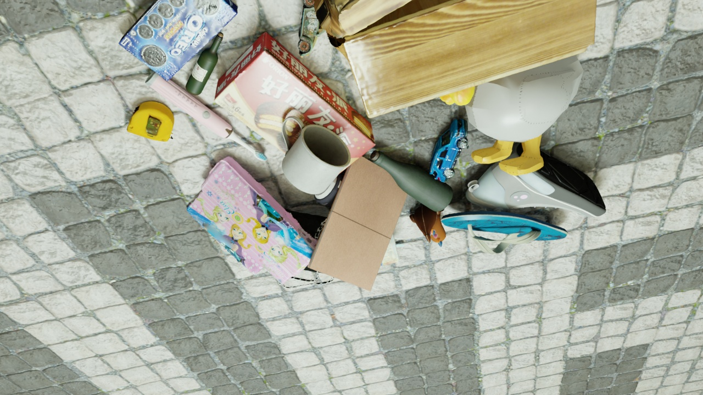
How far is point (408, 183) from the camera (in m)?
0.865
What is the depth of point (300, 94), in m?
0.746
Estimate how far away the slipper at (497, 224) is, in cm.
97.0
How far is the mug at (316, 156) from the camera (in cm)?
74.8
